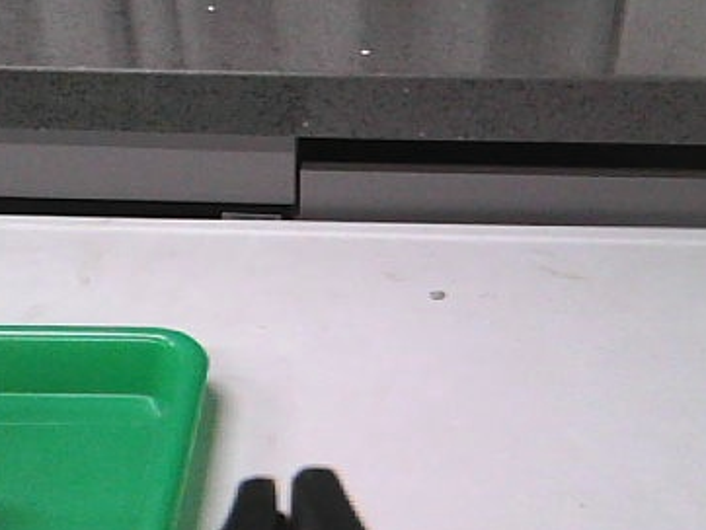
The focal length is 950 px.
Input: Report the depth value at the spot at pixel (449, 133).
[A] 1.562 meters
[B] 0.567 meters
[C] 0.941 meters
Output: [B] 0.567 meters
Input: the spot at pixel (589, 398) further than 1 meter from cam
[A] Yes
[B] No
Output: [B] No
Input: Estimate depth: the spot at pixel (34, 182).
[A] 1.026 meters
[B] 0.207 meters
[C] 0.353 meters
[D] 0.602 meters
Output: [D] 0.602 meters
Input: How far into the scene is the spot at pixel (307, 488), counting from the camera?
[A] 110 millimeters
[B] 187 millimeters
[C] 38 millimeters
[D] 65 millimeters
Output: [A] 110 millimeters
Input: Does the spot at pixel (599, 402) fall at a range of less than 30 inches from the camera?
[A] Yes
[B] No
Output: [A] Yes
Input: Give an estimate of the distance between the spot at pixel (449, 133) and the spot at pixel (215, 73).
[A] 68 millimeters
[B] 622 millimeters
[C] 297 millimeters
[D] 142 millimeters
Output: [D] 142 millimeters
